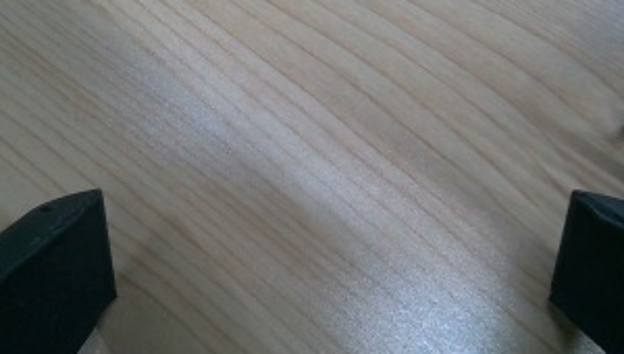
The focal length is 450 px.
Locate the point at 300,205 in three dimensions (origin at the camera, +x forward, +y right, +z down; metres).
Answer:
(0.105, -0.003, 0.007)

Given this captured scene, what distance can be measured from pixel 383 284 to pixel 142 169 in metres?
0.06

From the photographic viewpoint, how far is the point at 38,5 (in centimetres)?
13.0

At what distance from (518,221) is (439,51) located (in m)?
0.05

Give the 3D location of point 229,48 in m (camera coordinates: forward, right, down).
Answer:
(0.125, -0.023, -0.036)

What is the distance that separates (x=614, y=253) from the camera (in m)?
0.07

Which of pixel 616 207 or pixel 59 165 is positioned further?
pixel 59 165

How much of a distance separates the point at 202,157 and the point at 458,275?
0.212ft

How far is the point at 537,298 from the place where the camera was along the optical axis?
0.319ft

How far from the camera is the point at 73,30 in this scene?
12.6 centimetres

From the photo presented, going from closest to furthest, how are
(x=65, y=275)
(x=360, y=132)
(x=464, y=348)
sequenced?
(x=65, y=275)
(x=464, y=348)
(x=360, y=132)

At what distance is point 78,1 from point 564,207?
0.14 meters

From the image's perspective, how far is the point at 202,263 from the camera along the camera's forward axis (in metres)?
0.10

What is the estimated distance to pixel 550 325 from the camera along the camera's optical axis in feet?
0.31

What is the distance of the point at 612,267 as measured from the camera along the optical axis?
7.3 cm

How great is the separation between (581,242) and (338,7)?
0.297 feet

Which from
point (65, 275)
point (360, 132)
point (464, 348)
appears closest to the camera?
point (65, 275)

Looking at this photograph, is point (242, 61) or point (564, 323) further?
point (242, 61)

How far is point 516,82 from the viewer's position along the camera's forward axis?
12.3 centimetres

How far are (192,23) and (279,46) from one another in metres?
0.03

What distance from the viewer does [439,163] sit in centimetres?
11.1

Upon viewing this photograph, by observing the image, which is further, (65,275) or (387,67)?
(387,67)

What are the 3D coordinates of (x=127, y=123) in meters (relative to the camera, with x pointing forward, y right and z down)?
(0.113, -0.047, -0.013)
